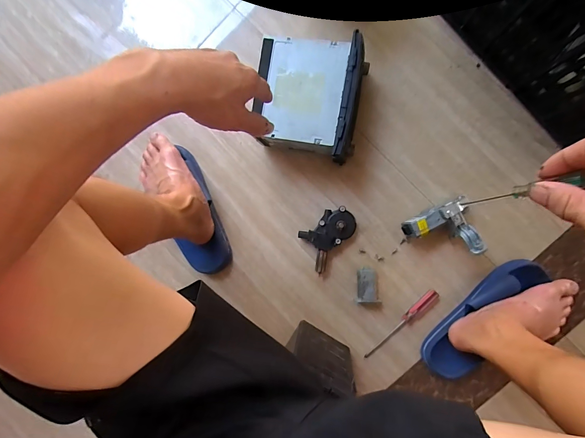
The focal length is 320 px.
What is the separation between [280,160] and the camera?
663 millimetres

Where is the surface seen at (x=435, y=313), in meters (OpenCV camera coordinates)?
(0.295, 0.195, 0.652)

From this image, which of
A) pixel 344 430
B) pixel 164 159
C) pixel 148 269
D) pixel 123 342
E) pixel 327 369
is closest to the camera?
pixel 123 342

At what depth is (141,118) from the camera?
0.771 ft

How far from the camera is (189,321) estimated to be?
35.6cm

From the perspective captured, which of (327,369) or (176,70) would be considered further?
(327,369)

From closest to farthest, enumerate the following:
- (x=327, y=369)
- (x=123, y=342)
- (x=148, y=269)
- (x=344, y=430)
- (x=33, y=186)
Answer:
(x=33, y=186) → (x=123, y=342) → (x=344, y=430) → (x=327, y=369) → (x=148, y=269)

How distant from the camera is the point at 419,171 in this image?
0.63 meters

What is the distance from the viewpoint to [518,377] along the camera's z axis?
1.419 ft

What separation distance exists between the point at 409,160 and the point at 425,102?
120mm

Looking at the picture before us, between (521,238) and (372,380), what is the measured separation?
419 millimetres

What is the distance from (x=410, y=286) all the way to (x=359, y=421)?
1.185 ft

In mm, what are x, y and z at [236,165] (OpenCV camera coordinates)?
(-117, -114, 668)

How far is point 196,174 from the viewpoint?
64.2 cm

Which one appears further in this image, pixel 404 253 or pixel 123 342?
pixel 404 253

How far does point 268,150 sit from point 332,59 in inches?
8.46

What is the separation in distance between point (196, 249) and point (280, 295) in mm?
200

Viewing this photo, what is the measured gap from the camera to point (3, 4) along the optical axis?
0.69 m

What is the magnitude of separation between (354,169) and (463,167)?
0.697ft

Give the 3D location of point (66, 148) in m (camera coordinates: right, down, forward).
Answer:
(-0.141, -0.044, 0.197)

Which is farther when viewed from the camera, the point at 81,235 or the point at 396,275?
the point at 396,275

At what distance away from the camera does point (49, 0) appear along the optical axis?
2.235 ft

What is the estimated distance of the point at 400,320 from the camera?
25.71 inches
